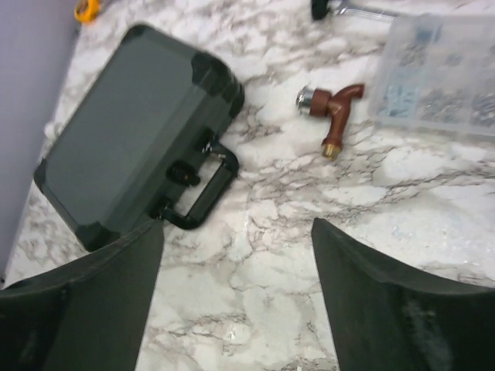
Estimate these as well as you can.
Compared with the fingertips, the briefcase at pixel x=138, y=139 sits off to the side by 14 centimetres left.
Only counting the approach direction, the briefcase at pixel x=138, y=139 is forward of the fingertip plane by 24 centimetres.
The photo places the glossy black handle at pixel x=226, y=173 at a depth of 44 centimetres.
